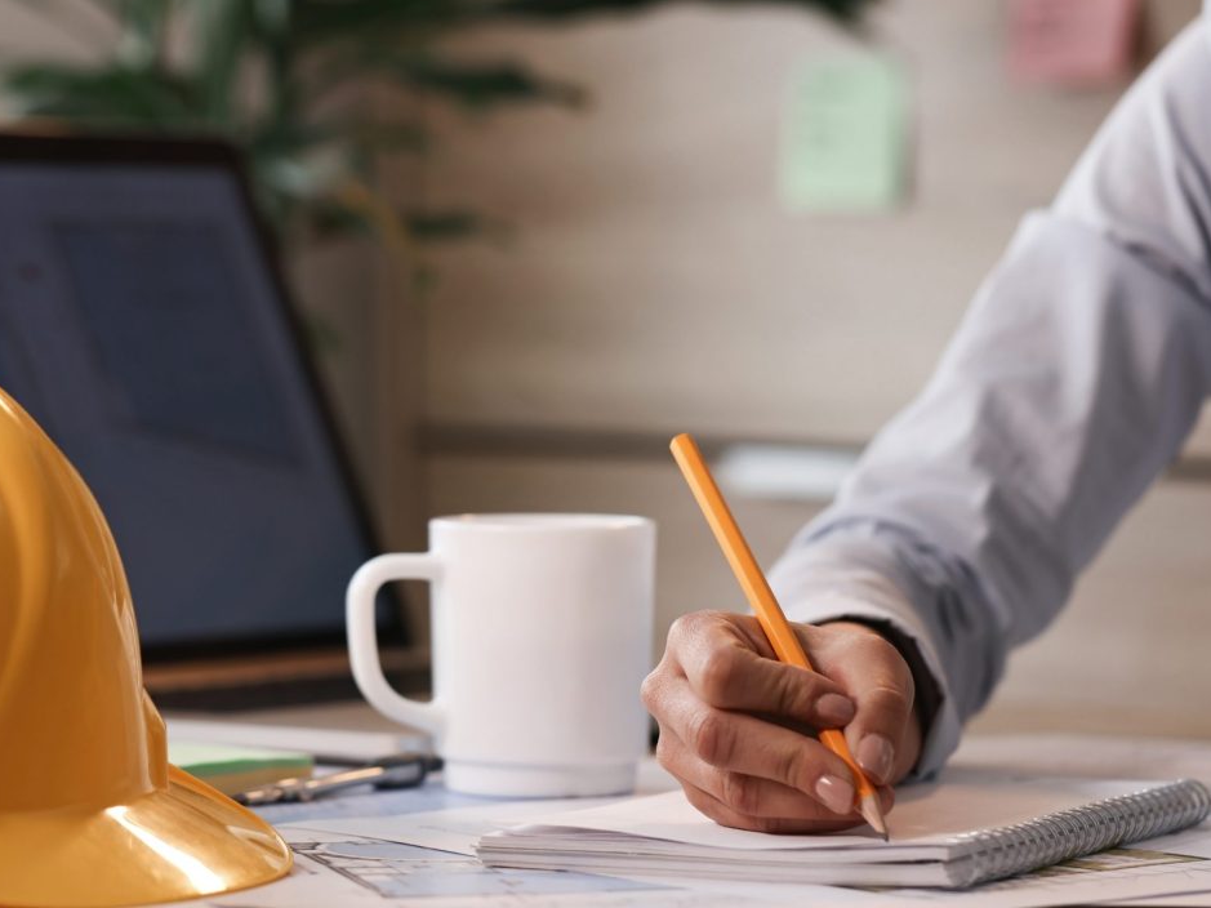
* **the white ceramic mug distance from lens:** 1.15 m.
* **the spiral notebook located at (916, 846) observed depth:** 0.99 m.
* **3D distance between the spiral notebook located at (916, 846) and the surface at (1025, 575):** 0.44 m.
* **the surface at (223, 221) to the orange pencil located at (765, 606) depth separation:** 0.45 m.
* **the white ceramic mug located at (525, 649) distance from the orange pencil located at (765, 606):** 0.10 m.
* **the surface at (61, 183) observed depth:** 1.50 m.
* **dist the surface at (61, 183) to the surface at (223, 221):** 0.09 m.
